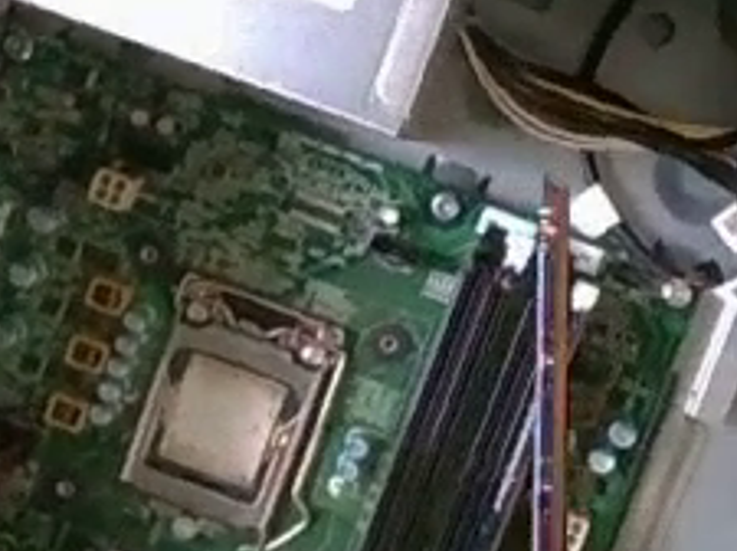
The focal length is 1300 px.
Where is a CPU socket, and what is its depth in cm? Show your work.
Location: (234, 411)
Endpoints: (197, 517), (268, 302)
Size in the image = sqrt((268 - 197)**2 + (517 - 302)**2) = 226 px
True size ~ 6.7 cm
Distance from the camera = focal length * true size / size in the image = 1300 * 6.7 / 226 = 38.5 cm
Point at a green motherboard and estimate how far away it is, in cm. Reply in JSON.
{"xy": [73, 506], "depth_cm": 38.8}
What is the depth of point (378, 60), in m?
0.233
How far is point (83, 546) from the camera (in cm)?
38.9
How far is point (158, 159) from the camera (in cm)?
37.7
